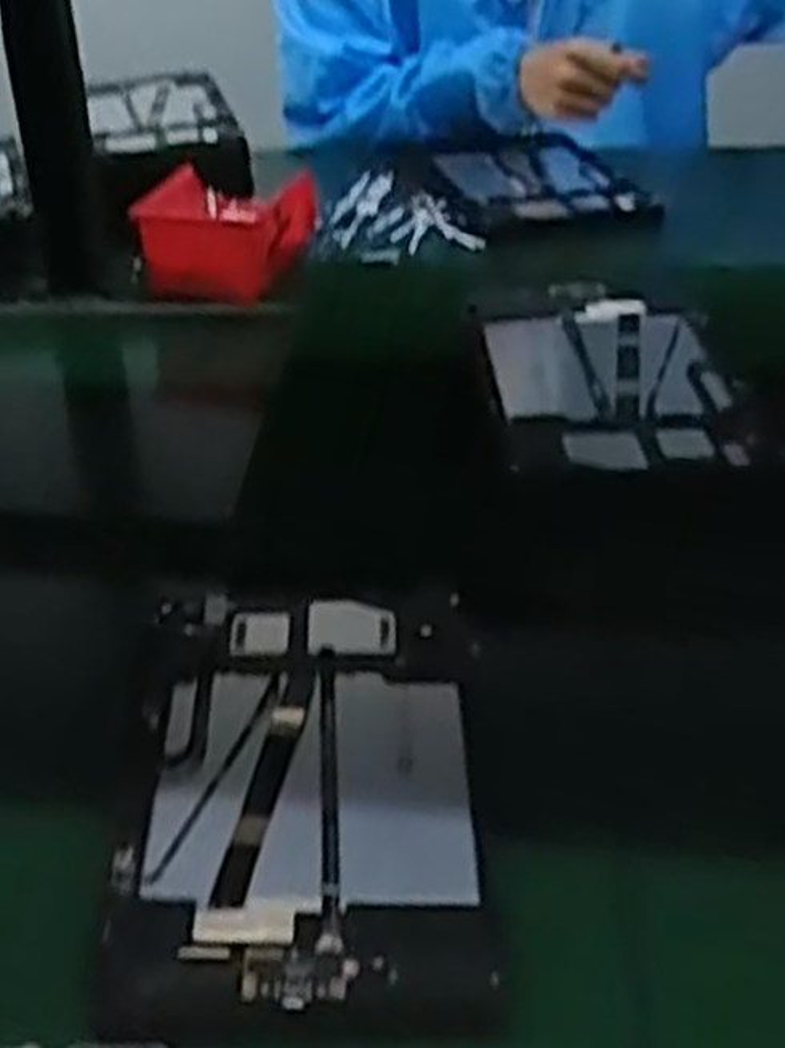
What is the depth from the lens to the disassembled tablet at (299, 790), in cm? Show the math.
Opposite edges: (302, 596), (299, 1041)
Real size parallel to the image plane ≈ 18.8 cm
Size in pixels = √((302 − 299)² + (1041 − 596)²) = 445 px
Focal length ≈ 1280 px
Distance = focal length × real size ÷ size in pixels = 1280 × 18.8 ÷ 445 = 54.1 cm
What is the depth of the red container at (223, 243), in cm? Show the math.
Opposite edges: (130, 217), (317, 217)
Real size parallel to the image plane ≈ 15.2 cm
Size in pixels = 317 − 130 = 187 px
Distance = focal length × real size ÷ size in pixels = 1280 × 15.2 ÷ 187 = 104.0 cm
